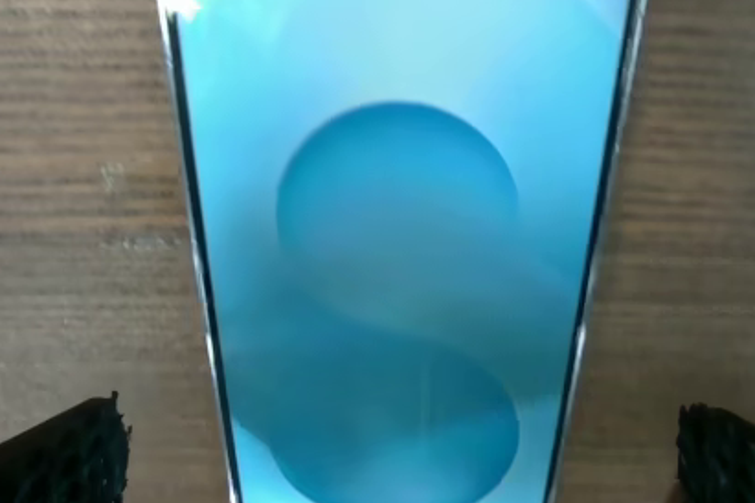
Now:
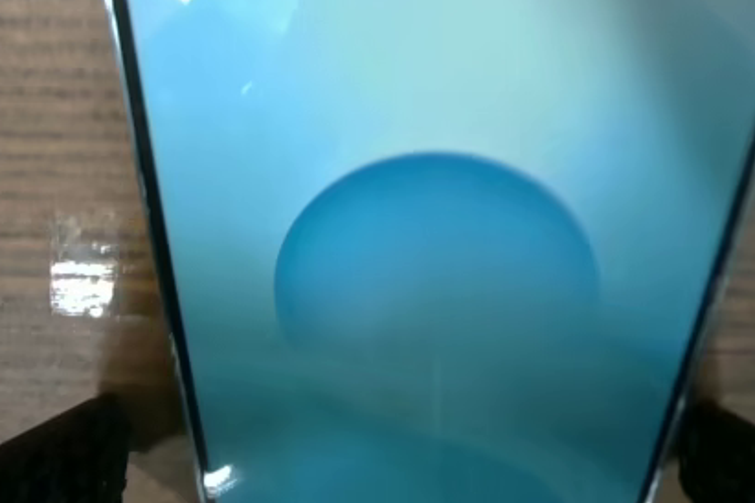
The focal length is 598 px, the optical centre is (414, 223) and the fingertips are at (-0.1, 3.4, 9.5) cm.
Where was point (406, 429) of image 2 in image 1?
[379, 330]
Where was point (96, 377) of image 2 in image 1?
[132, 300]
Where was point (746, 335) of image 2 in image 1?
[641, 253]
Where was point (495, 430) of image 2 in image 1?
[447, 328]
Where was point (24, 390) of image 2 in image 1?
[73, 314]
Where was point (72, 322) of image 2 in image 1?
[115, 253]
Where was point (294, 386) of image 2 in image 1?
[291, 294]
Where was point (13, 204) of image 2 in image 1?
[75, 156]
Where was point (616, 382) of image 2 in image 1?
[537, 284]
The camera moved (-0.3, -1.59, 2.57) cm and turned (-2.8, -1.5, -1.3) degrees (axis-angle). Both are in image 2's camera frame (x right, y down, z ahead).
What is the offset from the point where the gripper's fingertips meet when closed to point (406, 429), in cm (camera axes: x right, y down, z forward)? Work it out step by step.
In image 1: (379, 330)
Lens distortion: small
Without the rotation = (379, 330) rotated by (2.8, 1.5, 1.3) degrees = (393, 299)
Disparity in y = 299 - 429 = -130 px
Pixels from centre = 299 - 223 = 76 px
Depth = (focal length * move down - pixels from centre * move ahead) / disparity = (598 * (-1.59) - 76 * 2.57) / (-130) = (-950.82 - 195.32) / (-130) = -1146.14 / (-130) = 8.8 cm
Right of the camera = (x - centre x) * depth / focal length = (406 - 414) * 8.8 / 598 = -0.1 cm
Down from the camera = (y - centre y) * depth / focal length = (429 - 223) * 8.8 / 598 = 3.0 cm
Offset = (right, down, depth) - fingertips = (-0.1, 3.0, 8.8) - (-0.1, 3.4, 9.5) = (0.0, -0.4, -0.7) cm
Between the fingers? yes
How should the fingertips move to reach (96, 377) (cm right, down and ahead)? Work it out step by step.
In image 1: (132, 300)
Lens distortion: small
Without the rotation = (132, 300) rotated by (2.8, 1.5, 1.3) degrees = (151, 264)
Disparity in y = 264 - 377 = -113 px
Pixels from centre = 264 - 223 = 41 px
Depth = (focal length * move down - pixels from centre * move ahead) / disparity = (598 * (-1.59) - 41 * 2.57) / (-113) = (-950.82 - 105.37) / (-113) = -1056.19 / (-113) = 9.3 cm
Right of the camera = (x - centre x) * depth / focal length = (96 - 414) * 9.3 / 598 = -4.9 cm
Down from the camera = (y - centre y) * depth / focal length = (377 - 223) * 9.3 / 598 = 2.4 cm
Offset = (right, down, depth) - fingertips = (-4.9, 2.4, 9.3) - (-0.1, 3.4, 9.5) = (-4.8, -1.0, -0.2) cm
Between the fingers? maybe
